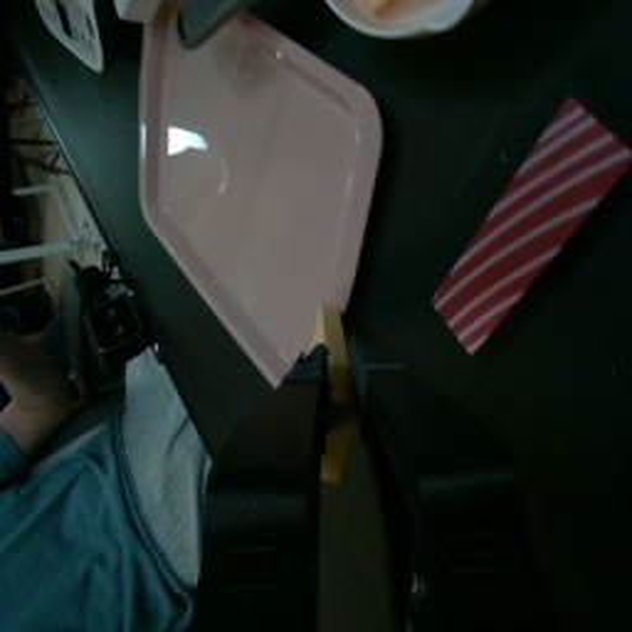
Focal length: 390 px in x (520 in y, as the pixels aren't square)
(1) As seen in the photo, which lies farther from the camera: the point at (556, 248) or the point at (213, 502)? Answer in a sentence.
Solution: It would be the point at (556, 248).
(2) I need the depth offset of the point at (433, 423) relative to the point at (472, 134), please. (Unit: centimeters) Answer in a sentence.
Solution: Depth difference is -6.7 cm.
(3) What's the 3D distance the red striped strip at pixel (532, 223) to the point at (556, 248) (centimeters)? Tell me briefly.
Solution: Approximately 1.0 cm.
